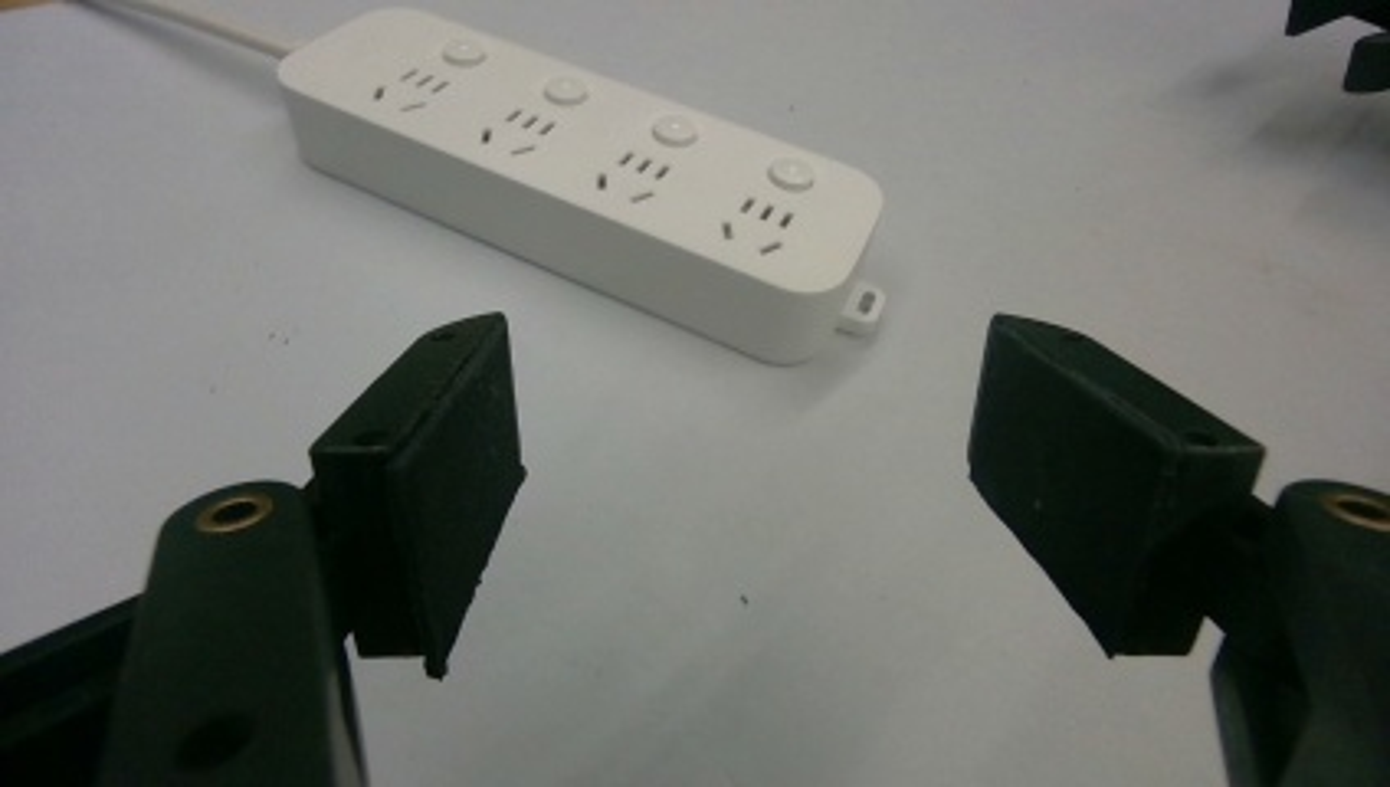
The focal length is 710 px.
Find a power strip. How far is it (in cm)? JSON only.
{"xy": [673, 208], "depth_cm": 21.4}
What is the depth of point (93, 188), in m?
0.24
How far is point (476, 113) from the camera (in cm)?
23.4
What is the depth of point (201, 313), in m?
0.21
